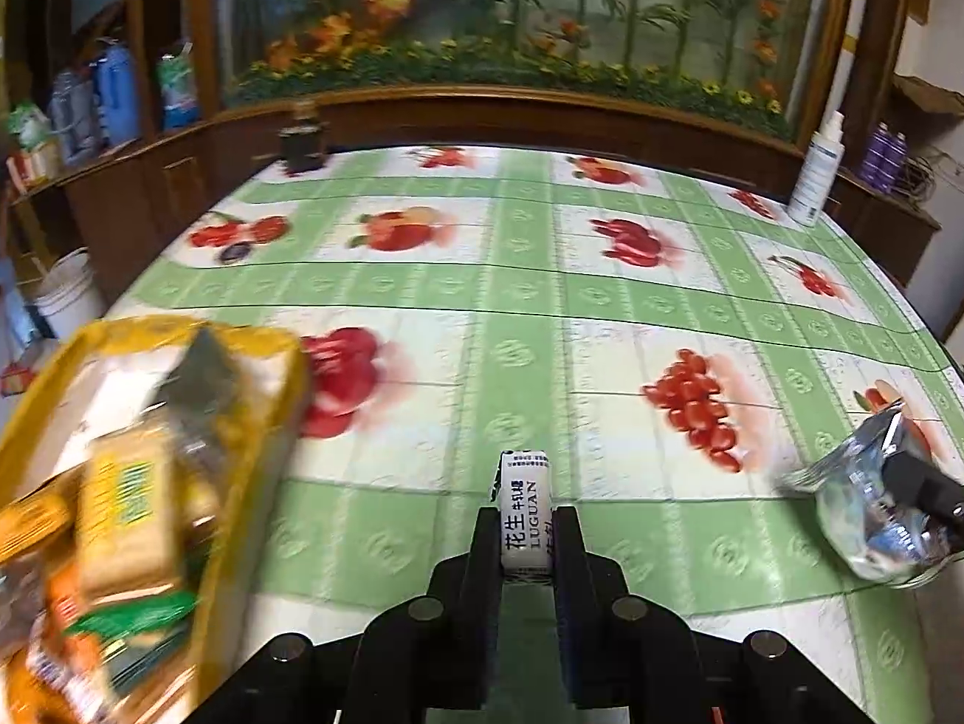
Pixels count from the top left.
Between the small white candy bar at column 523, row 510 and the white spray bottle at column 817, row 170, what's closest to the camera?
the small white candy bar

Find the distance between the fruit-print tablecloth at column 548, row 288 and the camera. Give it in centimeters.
31.8 centimeters

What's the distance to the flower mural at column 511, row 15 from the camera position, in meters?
0.876 meters

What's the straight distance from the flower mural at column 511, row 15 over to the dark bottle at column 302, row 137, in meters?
0.858 meters

